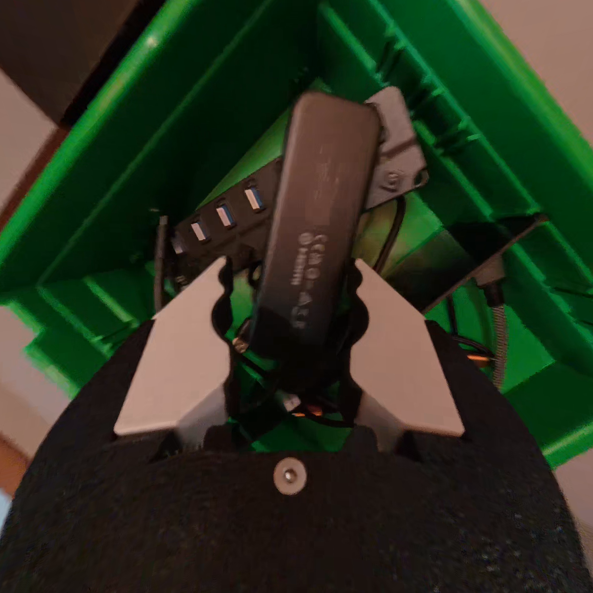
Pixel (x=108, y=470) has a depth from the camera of 5.5 cm.
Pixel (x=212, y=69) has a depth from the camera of 11.3 cm.
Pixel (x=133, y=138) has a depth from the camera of 11.4 cm.
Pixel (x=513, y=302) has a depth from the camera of 19.0 cm.
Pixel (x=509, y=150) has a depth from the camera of 10.5 cm.
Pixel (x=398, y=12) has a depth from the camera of 9.8 cm.
